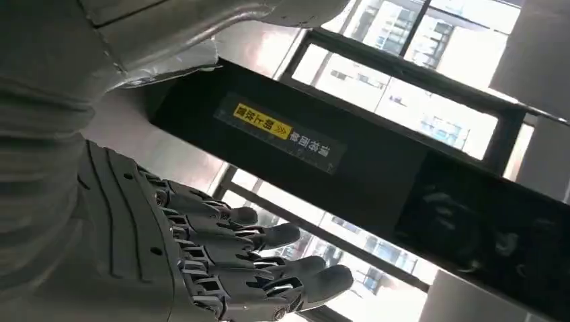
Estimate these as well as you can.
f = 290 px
The real-world distance between the spot at pixel (370,127) and the spot at pixel (175,97) is approximately 31.7 cm.
Of the spot at pixel (398,194) and the spot at pixel (175,97), the one with the larger depth is the spot at pixel (175,97).
The estimated depth of the spot at pixel (308,127) from the camera is 43.9 cm.
In camera coordinates, the spot at pixel (121,146) has a depth of 45.2 cm.
The range from the camera to the spot at pixel (370,127) is 42.7 cm.
